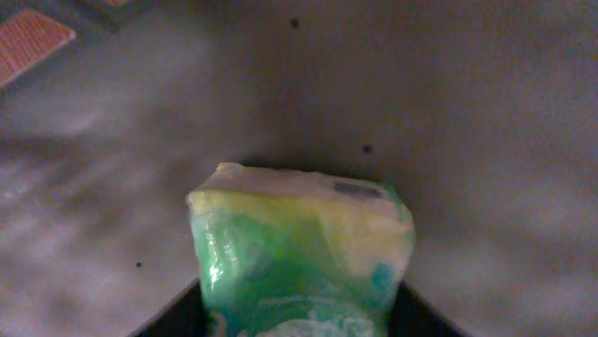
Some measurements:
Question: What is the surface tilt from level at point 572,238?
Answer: 0 deg

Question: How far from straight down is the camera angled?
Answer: 10 deg

